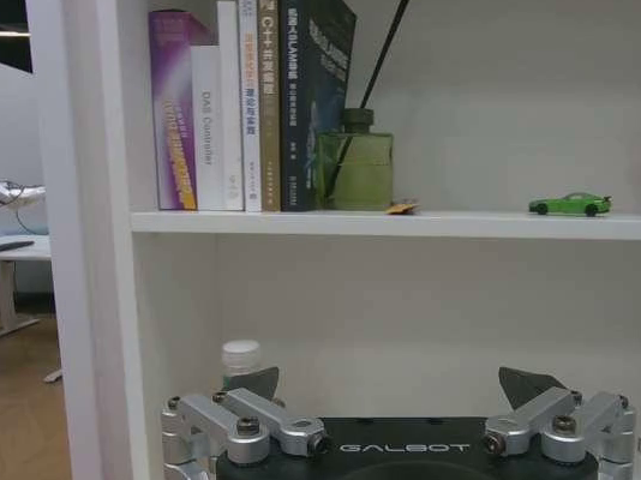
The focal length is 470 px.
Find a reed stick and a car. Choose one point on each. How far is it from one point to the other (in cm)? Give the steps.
Reed stick: pixel (385, 48), depth ≈ 54.1 cm
Car: pixel (568, 205), depth ≈ 49.7 cm
Gap in the image plane ≈ 26.7 cm
Depth gap = 54.1 − 49.7 = 4.4 cm
Straight-line distance = √(gap in the image plane² + depth gap²) = √(26.7² + 4.4²) = 27.1 cm
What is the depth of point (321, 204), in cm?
55.7
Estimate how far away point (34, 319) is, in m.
3.638
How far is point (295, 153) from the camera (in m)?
0.488
